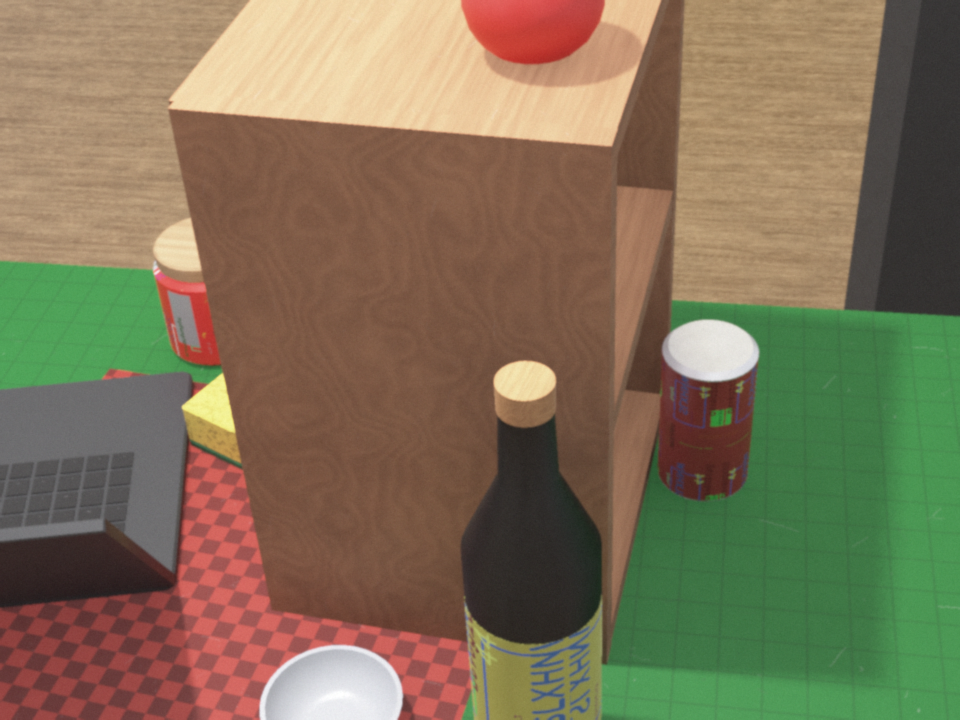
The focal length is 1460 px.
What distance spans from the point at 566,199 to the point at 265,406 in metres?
0.250

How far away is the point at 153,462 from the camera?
110.8 cm

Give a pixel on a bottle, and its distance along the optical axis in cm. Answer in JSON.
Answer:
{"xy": [532, 570], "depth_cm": 75.0}

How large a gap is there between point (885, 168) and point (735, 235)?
0.926m

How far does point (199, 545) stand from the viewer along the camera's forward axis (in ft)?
3.459

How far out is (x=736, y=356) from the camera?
99.9 centimetres

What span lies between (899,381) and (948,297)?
3.058 feet

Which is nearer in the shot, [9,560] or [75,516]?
[9,560]

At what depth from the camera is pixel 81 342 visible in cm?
124.8

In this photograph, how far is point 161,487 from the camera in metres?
1.086

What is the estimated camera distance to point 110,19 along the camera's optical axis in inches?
152.70

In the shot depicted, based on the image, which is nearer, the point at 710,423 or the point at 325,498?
the point at 325,498

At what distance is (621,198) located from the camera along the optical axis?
1.011 m

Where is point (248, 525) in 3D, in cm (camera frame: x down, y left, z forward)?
(12.1, 16.9, 106.8)

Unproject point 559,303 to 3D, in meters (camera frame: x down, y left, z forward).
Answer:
(-0.030, -0.042, 0.776)

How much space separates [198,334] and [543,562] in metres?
0.524

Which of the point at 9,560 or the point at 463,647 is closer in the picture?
the point at 9,560

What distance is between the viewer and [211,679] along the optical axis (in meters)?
0.959
